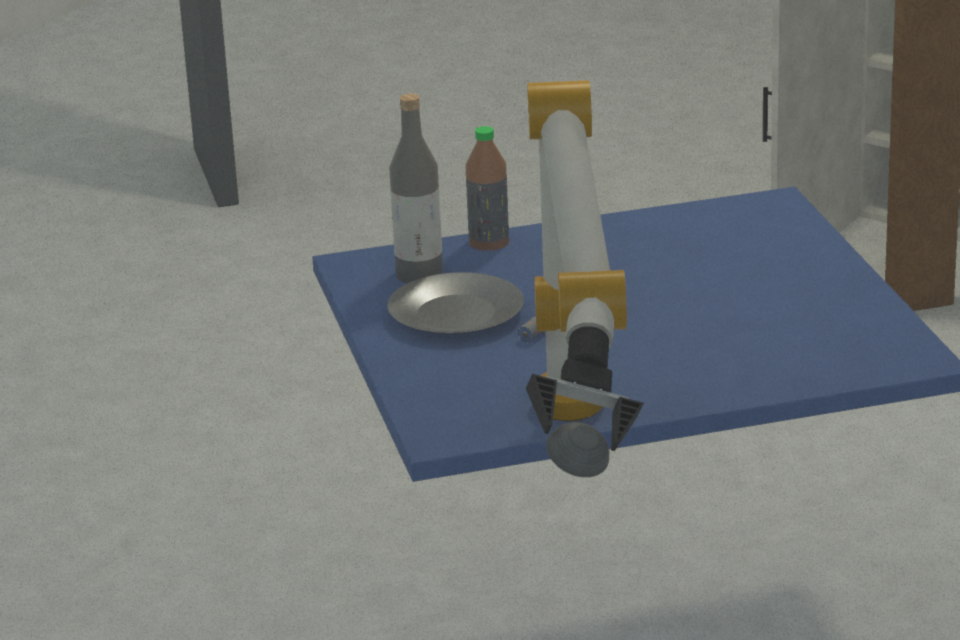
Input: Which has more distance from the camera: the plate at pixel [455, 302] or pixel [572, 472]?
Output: the plate at pixel [455, 302]
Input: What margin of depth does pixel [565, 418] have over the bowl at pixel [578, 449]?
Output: 0.49 meters
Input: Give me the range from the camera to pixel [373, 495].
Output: 4.58 meters
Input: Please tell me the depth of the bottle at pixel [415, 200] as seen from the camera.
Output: 3.88 meters
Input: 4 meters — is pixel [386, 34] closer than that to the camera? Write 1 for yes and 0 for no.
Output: 0
